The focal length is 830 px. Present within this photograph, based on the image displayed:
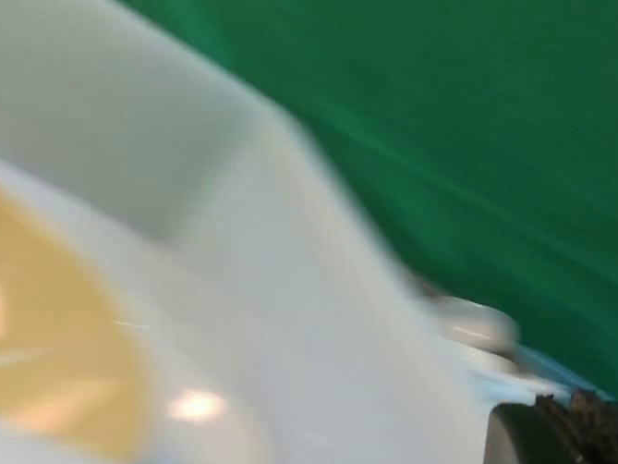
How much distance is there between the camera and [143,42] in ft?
1.95

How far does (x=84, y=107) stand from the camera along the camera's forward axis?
0.61 meters

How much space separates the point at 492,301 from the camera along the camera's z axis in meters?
0.78

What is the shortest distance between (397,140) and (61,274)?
1.262ft

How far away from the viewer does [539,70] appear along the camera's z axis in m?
0.68

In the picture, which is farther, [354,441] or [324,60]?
[324,60]

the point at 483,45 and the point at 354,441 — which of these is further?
the point at 483,45

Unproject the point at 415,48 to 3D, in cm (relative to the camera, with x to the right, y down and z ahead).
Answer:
(8.2, -14.2, 66.2)

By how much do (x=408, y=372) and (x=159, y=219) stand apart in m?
0.34

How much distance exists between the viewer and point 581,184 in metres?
0.73

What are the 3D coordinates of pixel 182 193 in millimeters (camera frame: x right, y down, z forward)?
(-98, -30, 644)

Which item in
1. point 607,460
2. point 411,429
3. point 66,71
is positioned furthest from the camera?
point 66,71

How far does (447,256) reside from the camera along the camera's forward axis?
752 mm

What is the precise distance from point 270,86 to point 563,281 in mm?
322

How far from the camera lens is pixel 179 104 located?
616mm

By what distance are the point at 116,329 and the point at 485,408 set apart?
0.16 metres

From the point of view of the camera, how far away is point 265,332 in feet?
1.60

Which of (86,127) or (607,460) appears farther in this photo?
(86,127)

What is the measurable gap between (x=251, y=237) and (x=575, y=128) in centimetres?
30.2

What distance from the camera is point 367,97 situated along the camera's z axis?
0.68 m

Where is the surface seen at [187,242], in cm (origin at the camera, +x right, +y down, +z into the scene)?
(-9.6, 0.8, 65.1)

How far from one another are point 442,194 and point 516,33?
14.3cm

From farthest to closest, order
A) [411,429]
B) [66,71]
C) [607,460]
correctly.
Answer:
[66,71]
[411,429]
[607,460]
